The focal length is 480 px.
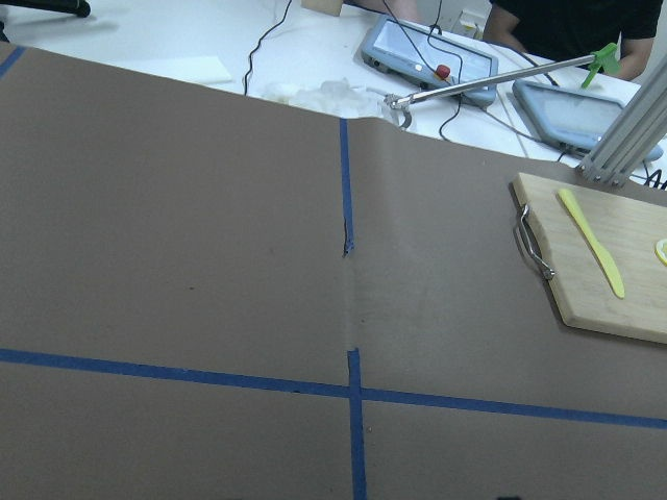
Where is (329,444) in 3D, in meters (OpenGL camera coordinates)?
(-0.003, -0.141, -0.357)

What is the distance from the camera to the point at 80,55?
30.72 inches

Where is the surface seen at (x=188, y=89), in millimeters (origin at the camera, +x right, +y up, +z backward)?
(-184, 207, -612)

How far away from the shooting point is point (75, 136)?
19.85 inches

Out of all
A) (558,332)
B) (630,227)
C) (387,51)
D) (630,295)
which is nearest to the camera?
(558,332)

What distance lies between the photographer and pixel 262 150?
0.567 m

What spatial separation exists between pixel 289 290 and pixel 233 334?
6.9 centimetres

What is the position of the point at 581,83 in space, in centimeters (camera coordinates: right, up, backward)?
(63.6, 43.5, -124.5)

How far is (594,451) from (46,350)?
445mm

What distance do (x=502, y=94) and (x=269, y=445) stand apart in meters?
0.994

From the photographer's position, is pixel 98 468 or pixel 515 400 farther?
pixel 515 400

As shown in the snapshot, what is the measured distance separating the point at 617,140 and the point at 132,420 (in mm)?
677

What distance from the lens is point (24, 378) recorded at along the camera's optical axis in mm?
333

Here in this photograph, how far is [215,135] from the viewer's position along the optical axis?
1.846 feet

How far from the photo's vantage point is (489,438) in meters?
0.394

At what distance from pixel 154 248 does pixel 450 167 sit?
1.297 feet

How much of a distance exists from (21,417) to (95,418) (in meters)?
0.045

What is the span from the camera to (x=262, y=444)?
34.4 centimetres

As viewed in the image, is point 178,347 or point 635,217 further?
point 635,217

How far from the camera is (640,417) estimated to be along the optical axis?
0.448 meters

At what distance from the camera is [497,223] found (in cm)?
59.0

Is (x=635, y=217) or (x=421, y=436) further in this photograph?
(x=635, y=217)

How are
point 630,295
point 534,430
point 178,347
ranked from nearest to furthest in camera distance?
point 178,347 → point 534,430 → point 630,295
